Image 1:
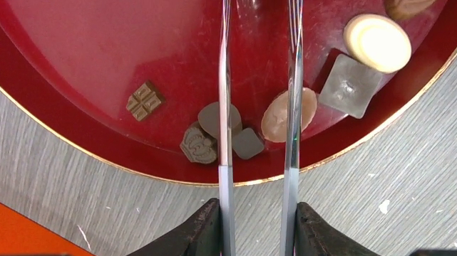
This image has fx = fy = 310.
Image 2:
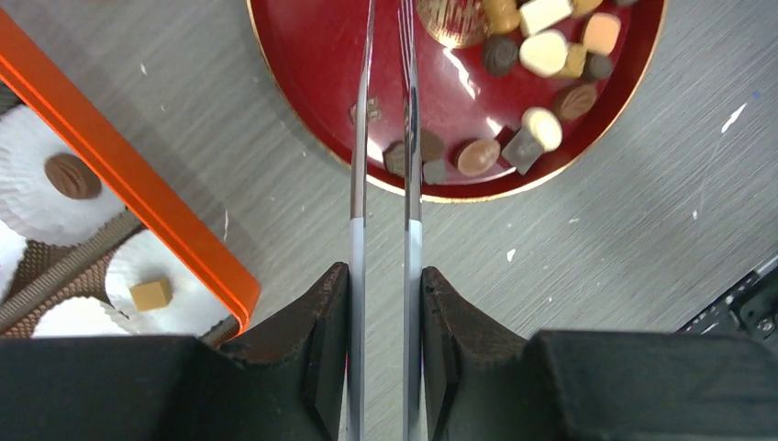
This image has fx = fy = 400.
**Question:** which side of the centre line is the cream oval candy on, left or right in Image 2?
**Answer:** Right

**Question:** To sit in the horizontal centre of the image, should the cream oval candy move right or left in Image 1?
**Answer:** Left

